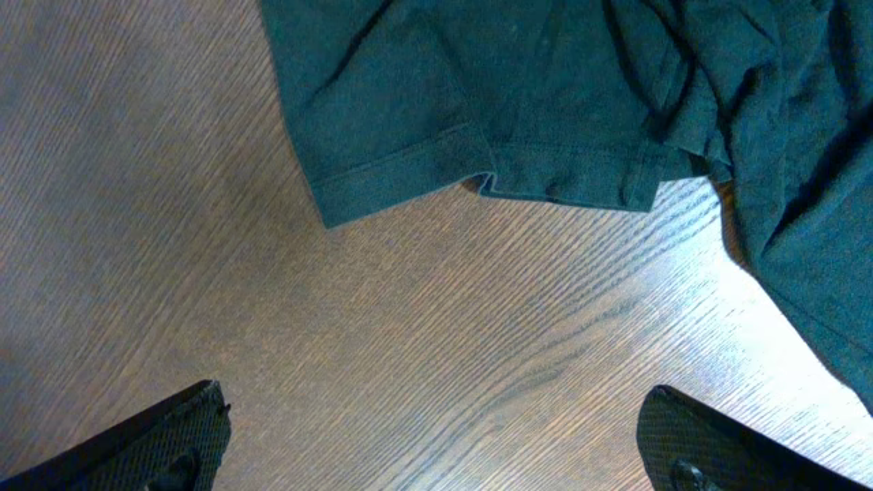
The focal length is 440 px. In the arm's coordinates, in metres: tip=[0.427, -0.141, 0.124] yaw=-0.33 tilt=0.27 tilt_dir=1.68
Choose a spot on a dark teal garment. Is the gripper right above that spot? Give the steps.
Dark teal garment: pixel (565, 100)
Spot straight below the gripper: (463, 265)
Gap right in the picture ≈ 0.045 m
Gap up in the picture ≈ 0.079 m
Picture right, in the arm's axes = (cos(yaw), sin(yaw)) = (cos(-0.33), sin(-0.33)) = (0.946, -0.324)
Picture up, in the arm's axes = (-sin(yaw), cos(yaw)) = (0.324, 0.946)
Move = gap right × picture right + gap up × picture up = 0.045 × (0.946, -0.324) + 0.079 × (0.324, 0.946) = (0.068, 0.060) m
Goal = tip + move = (0.427, -0.141) + (0.068, 0.060) = (0.495, -0.081) m
Distance to move = √(0.068² + 0.060²) = 0.091 m
Lined up (within 0.02 m)? 0.091 ≥ 0.02, so no
